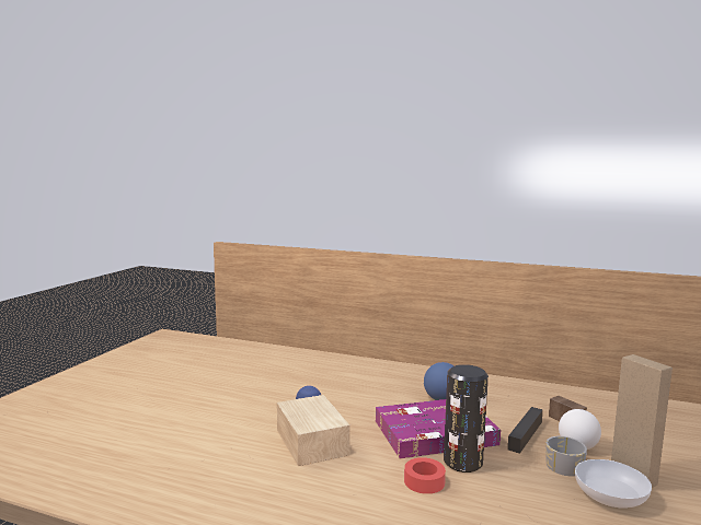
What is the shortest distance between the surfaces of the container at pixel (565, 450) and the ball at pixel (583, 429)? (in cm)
0.9cm.
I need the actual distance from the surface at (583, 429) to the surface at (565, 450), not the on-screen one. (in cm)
3.8cm.
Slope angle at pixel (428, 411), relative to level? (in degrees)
0 deg.
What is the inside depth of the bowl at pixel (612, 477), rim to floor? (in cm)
1.9cm.
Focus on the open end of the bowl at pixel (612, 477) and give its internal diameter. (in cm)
8.4cm.
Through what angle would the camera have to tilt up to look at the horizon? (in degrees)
11 deg.
